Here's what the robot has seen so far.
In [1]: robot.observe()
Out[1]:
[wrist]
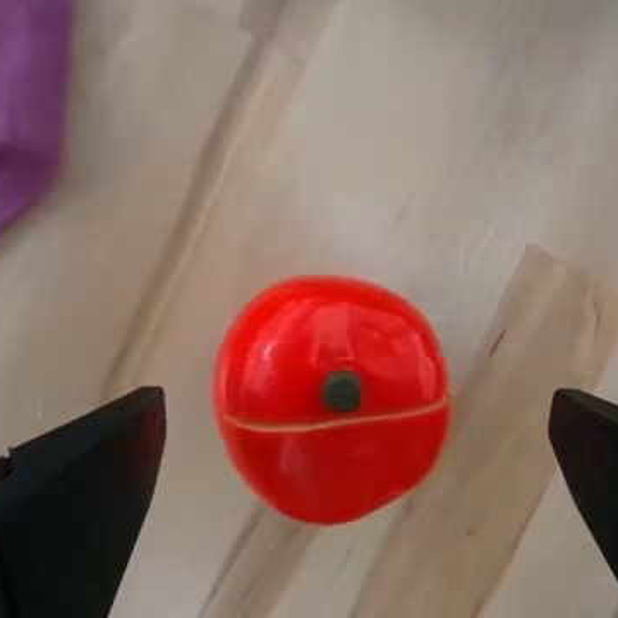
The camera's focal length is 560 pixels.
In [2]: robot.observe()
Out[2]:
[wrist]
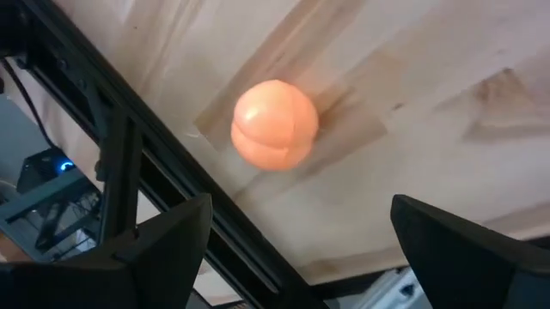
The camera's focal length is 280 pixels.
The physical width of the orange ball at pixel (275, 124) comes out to 5.3 cm.
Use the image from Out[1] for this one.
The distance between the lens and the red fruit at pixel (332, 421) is 11.6 cm.
